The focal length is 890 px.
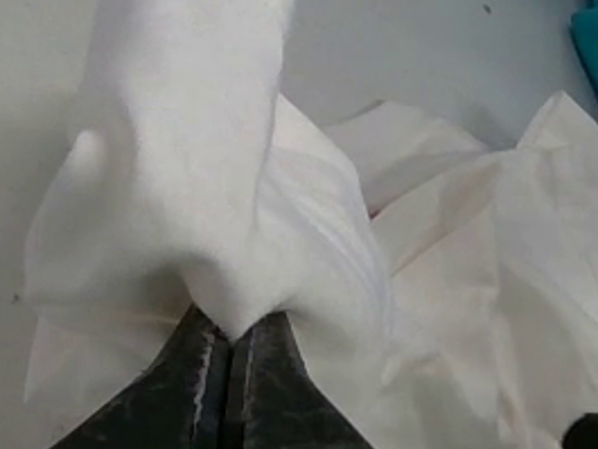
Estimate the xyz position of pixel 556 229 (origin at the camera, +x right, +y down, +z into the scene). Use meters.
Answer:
(0.127, 0.002, 0.441)

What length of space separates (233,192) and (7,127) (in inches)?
7.86

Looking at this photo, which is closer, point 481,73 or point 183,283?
point 183,283

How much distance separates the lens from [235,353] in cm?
11.9

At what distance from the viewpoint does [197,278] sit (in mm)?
127

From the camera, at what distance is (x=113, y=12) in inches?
5.91

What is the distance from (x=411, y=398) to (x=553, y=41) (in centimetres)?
32.2

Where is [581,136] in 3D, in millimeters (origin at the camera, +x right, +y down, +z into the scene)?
(153, -48, 486)

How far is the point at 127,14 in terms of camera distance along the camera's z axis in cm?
14.6

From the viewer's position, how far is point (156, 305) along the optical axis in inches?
5.49

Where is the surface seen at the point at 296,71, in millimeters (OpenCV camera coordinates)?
(-1, -71, 411)

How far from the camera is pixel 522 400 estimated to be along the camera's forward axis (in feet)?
1.270

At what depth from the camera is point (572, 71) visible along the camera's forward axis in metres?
0.577

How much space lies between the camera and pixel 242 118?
0.140m

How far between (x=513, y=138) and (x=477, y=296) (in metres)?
0.150

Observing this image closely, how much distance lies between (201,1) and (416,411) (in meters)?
0.230

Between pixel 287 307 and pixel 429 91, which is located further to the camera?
pixel 429 91

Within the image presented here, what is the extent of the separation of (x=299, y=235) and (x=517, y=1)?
46.4 centimetres

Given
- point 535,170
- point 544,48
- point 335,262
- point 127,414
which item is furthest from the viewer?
point 544,48

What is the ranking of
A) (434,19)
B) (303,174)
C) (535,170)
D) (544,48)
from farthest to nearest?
1. (544,48)
2. (434,19)
3. (535,170)
4. (303,174)

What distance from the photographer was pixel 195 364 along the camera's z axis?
0.111 meters

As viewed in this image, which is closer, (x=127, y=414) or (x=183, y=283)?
(x=127, y=414)

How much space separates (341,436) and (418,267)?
28.7 centimetres
